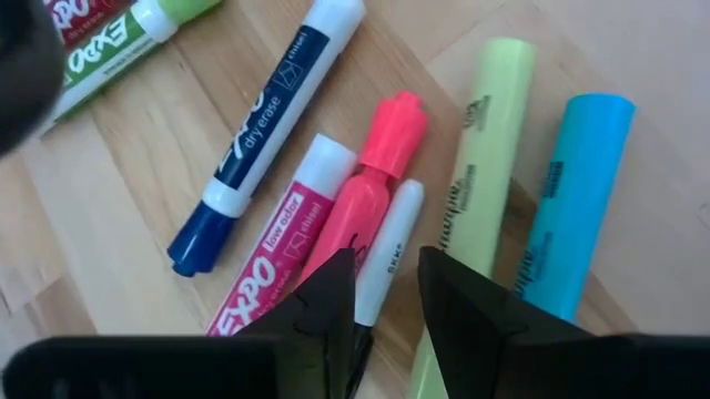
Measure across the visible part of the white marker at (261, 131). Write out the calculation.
Physical size ≈ 1.6 cm
Edges: (244, 121), (282, 144)
Apparent size = √((282 − 244)² + (144 − 121)²) = 44 px
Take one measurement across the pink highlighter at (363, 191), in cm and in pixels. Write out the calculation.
Physical size ≈ 1.6 cm
Edges: (345, 183), (388, 204)
Apparent size = √((388 − 345)² + (204 − 183)²) = 48 px
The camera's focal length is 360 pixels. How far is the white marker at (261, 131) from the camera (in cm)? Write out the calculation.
Depth = focal length × physical size / apparent size = 360 × 1.6 / 44 = 13.1 cm
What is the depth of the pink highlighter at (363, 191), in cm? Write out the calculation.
Depth = focal length × physical size / apparent size = 360 × 1.6 / 48 = 12.0 cm
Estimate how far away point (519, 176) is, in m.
0.123
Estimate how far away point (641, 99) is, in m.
0.117
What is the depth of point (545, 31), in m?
0.126
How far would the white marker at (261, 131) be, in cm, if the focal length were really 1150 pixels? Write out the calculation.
Depth = focal length × physical size / apparent size = 1150 × 1.6 / 44 = 41.8 cm
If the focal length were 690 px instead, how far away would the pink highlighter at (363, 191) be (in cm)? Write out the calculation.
Depth = focal length × physical size / apparent size = 690 × 1.6 / 48 = 23.0 cm
